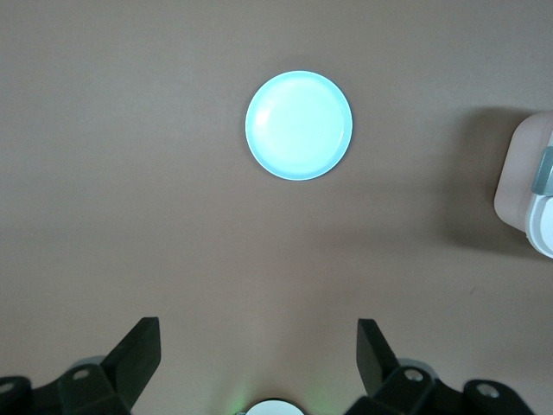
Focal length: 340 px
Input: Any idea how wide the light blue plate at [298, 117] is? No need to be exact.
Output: 19 centimetres
